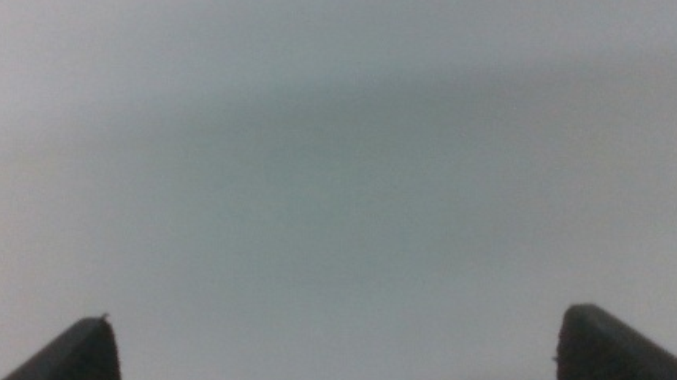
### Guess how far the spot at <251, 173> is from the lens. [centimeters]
63.5 cm

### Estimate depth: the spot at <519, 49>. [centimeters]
70.5 cm

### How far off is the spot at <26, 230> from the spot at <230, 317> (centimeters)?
18.1 cm

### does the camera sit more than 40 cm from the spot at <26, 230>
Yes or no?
yes

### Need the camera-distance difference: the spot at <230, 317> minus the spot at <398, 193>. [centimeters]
-9.4 cm

